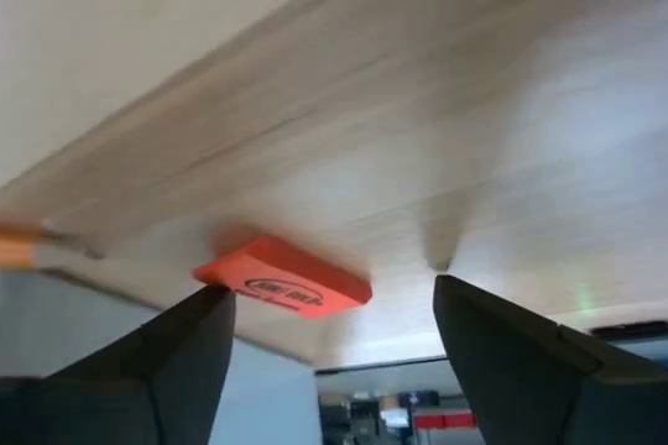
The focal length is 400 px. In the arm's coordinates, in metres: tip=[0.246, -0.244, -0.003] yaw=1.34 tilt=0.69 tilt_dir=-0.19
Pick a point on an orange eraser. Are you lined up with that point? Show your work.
Orange eraser: at (269, 271)
Where the gripper would land if it went straight down: (337, 290)
Offset right in the image ≈ -0.017 m
Offset up in the image ≈ 0.026 m
Image right, in the arm's axes = (cos(yaw), sin(yaw)) = (cos(1.34), sin(1.34)) = (0.229, 0.973)
Image up, in the arm's axes = (-sin(yaw), cos(yaw)) = (-0.973, 0.229)
Move = offset right × image right + offset up × image up = -0.017 × (0.229, 0.973) + 0.026 × (-0.973, 0.229) = (-0.029, -0.011) m
New position = tip + move = (0.246, -0.244) + (-0.029, -0.011) = (0.217, -0.255) m
Length of the move = √((-0.029)² + (-0.011)²) = 0.031 m
Lined up (within 0.02 m)? 0.031 ≥ 0.02, so no
